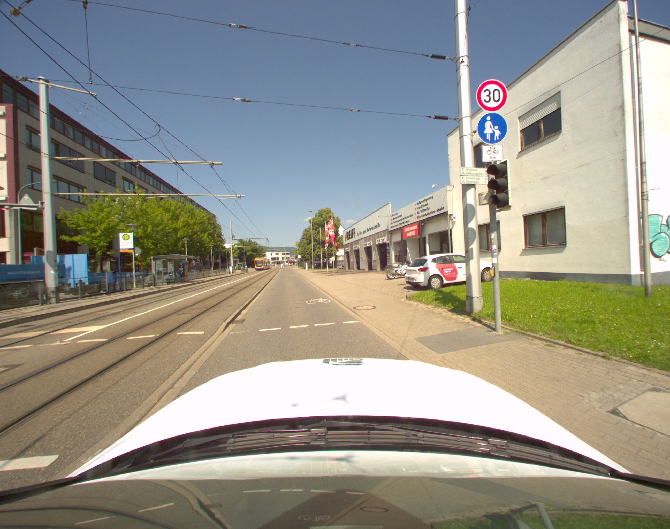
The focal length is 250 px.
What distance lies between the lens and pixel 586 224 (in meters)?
8.66

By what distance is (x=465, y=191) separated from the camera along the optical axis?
6286 millimetres

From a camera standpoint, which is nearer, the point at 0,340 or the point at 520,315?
the point at 520,315

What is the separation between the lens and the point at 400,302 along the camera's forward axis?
8.42m

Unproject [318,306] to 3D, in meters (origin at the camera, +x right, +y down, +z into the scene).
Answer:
(-0.74, 1.52, 8.91)

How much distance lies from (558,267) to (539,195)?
9.67 ft

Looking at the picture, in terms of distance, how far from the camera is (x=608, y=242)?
811cm

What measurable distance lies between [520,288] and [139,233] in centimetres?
3156

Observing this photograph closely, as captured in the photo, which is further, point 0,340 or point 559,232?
point 559,232

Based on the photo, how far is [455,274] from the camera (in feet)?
33.1

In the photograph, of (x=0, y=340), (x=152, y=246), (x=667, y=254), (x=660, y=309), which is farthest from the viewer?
(x=152, y=246)

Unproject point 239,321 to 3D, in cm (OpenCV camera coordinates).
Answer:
(-279, 161, 696)

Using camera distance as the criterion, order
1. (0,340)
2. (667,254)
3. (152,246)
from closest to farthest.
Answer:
(0,340) → (667,254) → (152,246)

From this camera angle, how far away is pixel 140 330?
6.03 meters

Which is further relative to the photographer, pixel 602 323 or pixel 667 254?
pixel 667 254

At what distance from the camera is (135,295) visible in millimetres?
12997

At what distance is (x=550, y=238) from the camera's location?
10225 millimetres

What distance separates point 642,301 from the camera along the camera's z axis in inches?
210

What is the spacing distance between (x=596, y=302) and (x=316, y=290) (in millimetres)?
11100

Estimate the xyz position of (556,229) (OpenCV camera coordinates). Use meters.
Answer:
(8.66, -1.31, 10.02)

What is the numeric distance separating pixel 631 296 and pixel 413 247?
15786mm

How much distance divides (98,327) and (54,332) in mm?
817

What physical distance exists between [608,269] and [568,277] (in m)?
1.21
